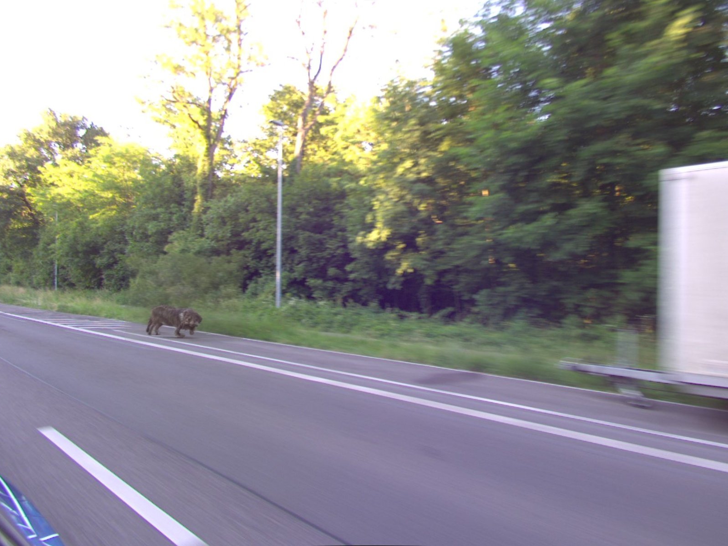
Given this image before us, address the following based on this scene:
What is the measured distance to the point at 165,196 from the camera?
30.6m

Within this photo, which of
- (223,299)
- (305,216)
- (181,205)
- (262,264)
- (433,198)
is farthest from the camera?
(181,205)

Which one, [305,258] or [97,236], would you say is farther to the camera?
[97,236]

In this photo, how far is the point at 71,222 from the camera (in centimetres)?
4530

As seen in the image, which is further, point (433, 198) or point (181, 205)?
point (181, 205)

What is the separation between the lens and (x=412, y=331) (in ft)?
47.4

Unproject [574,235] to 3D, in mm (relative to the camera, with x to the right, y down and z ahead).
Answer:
(5610, -957, 11975)

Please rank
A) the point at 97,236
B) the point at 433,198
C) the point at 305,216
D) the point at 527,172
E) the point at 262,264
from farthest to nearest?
the point at 97,236 → the point at 262,264 → the point at 305,216 → the point at 433,198 → the point at 527,172

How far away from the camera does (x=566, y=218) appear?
12308 millimetres

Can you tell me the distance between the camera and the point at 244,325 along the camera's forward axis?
14274 millimetres

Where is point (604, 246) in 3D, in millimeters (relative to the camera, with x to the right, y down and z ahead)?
(6973, -740, 13036)

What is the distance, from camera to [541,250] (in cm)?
1265

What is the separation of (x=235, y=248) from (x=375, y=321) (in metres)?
11.9

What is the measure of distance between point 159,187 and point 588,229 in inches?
1101

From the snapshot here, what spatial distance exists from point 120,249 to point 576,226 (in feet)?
105

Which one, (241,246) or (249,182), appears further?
(249,182)

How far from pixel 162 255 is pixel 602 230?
26274 mm

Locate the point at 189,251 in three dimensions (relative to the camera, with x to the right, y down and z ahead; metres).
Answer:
(-9.68, -1.13, 25.28)

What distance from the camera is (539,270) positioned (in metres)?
15.6

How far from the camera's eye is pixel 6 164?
4883 centimetres

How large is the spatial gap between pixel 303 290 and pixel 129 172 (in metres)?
25.1

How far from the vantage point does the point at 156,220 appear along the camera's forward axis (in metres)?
30.9

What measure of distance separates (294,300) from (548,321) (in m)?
12.3
